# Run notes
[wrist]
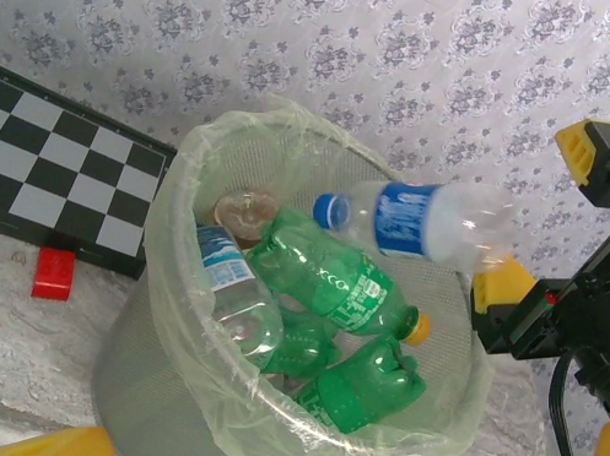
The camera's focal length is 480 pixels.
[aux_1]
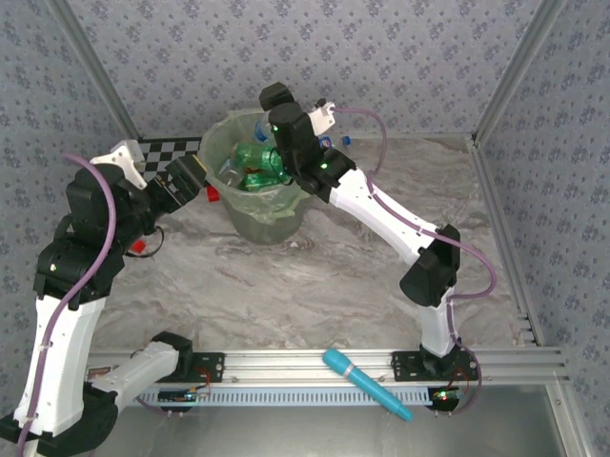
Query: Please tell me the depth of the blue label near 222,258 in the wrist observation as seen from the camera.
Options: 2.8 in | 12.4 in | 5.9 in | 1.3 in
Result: 12.4 in
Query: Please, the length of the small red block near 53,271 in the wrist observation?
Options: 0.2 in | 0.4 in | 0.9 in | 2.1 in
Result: 2.1 in
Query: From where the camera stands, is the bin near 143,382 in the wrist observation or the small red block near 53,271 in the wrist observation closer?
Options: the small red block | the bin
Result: the bin
